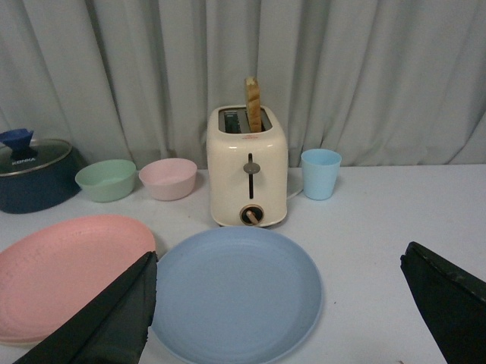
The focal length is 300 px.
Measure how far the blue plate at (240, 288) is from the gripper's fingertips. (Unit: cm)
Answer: 33 centimetres.
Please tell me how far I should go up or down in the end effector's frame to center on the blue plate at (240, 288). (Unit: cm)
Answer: Down by 26 centimetres.
